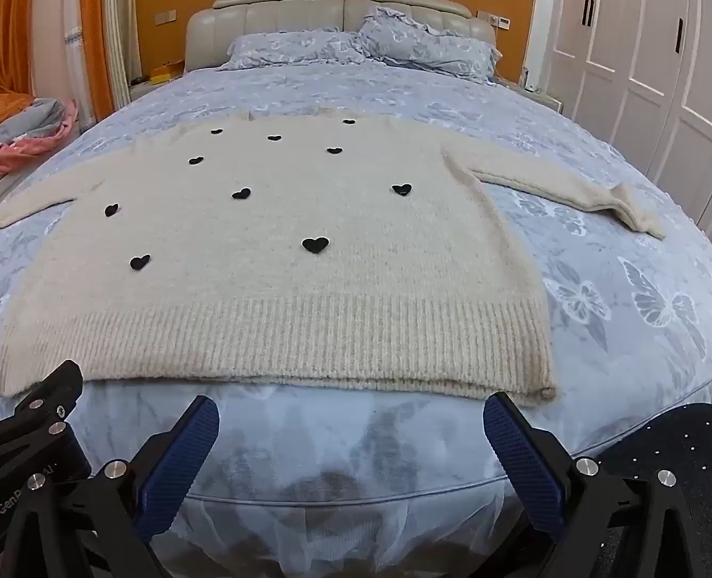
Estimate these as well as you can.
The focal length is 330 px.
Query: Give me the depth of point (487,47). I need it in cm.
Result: 138.2 centimeters.
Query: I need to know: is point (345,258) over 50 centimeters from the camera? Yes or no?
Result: No.
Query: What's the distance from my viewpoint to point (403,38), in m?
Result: 1.302 meters.
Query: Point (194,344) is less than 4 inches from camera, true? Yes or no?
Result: No.
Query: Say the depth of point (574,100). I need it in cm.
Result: 161.4 centimeters.
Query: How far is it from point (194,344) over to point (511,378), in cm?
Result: 19.8 centimeters.
